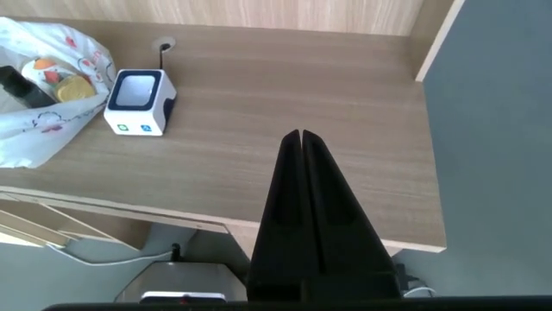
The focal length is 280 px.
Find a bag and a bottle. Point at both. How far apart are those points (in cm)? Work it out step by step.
Bag: at (39, 130), depth ≈ 46.9 cm
Bottle: at (20, 87), depth ≈ 46.8 cm
Difference across the image ≈ 7.7 cm
Depth difference = 46.9 - 46.8 = 0.1 cm
Total distance = √(difference across the image² + depth difference²) = √(7.7² + 0.1²) = 7.7 cm
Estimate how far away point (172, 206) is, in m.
0.47
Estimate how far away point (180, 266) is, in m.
1.01
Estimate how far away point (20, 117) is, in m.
0.45
